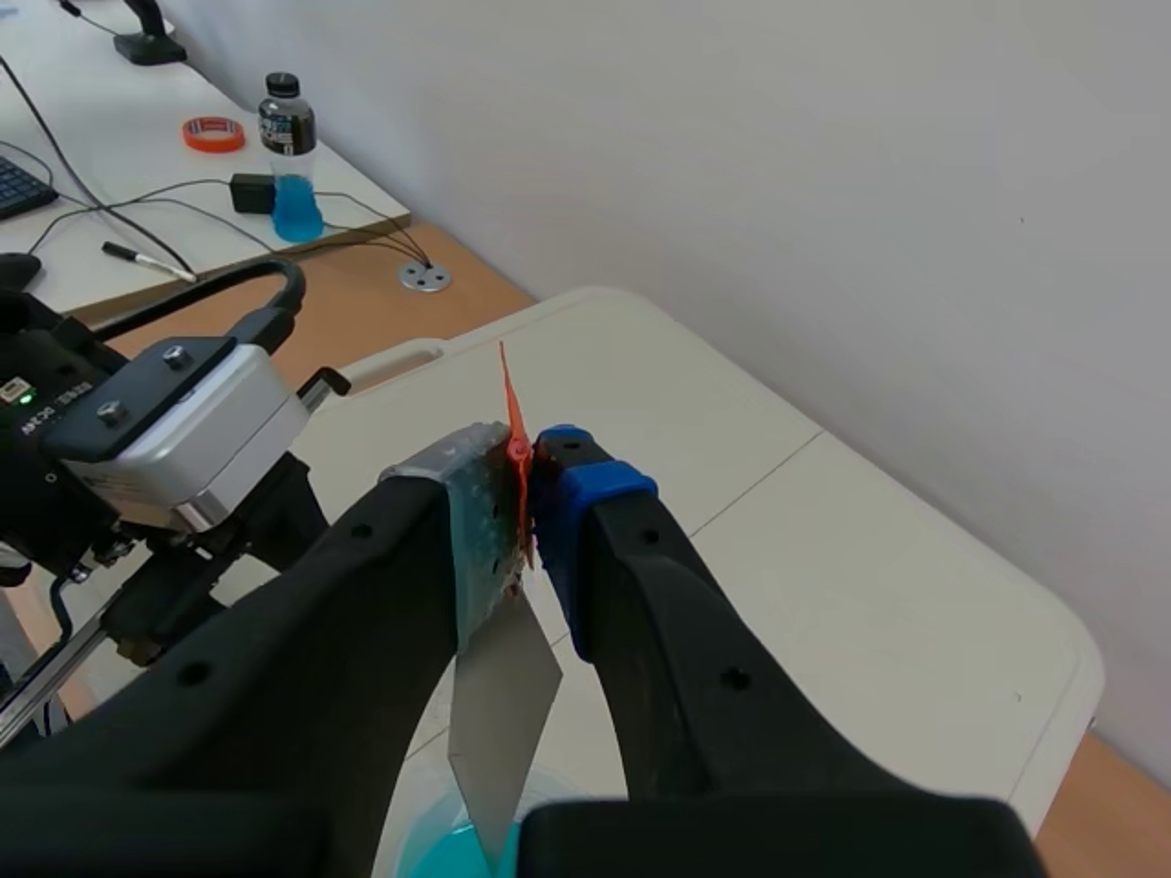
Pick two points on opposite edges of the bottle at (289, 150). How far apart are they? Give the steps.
Real size: about 22.7 cm
Endpoints: (283, 73), (297, 243)
Size in the image = sqrt((297 - 283)^2 + (243 - 73)^2) = 171 px
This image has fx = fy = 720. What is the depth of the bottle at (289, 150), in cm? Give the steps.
Depth = focal length * real size / size in the image = 720 * 22.7 / 171 = 95.6 cm
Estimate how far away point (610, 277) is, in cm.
92.4
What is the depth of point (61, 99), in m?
1.177
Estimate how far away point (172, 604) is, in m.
0.221
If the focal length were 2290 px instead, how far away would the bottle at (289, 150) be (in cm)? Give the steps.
Depth = focal length * real size / size in the image = 2290 * 22.7 / 171 = 304.0 cm
